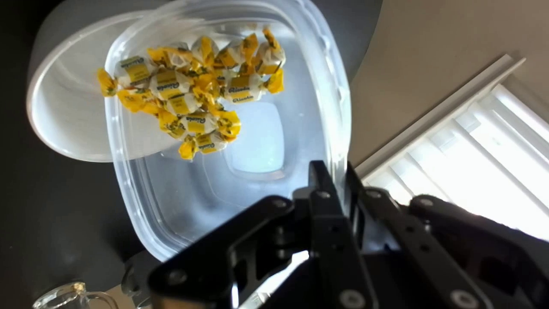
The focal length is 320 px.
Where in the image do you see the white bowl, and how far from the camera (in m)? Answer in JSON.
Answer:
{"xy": [64, 107], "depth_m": 0.270}

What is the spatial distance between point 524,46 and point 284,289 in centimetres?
108.6

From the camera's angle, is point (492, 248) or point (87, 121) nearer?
point (492, 248)

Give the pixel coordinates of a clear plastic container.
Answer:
(295, 125)

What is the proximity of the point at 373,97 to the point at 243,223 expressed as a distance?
34.73 inches

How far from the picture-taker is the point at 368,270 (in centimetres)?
8.9

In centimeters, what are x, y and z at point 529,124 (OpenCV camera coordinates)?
(70.2, -8.2, 86.3)

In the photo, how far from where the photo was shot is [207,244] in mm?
97

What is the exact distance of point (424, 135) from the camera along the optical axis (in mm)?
963

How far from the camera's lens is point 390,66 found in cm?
86.7

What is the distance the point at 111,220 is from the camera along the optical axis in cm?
54.8

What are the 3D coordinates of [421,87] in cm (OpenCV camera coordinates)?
(44.4, -20.4, 95.2)

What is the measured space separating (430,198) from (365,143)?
3.129 feet

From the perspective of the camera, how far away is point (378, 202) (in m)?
0.122

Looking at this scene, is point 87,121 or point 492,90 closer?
point 87,121

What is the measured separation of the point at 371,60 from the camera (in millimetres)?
833

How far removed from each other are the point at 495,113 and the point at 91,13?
1027 mm

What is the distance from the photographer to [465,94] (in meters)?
0.941

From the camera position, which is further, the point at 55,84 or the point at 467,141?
the point at 467,141
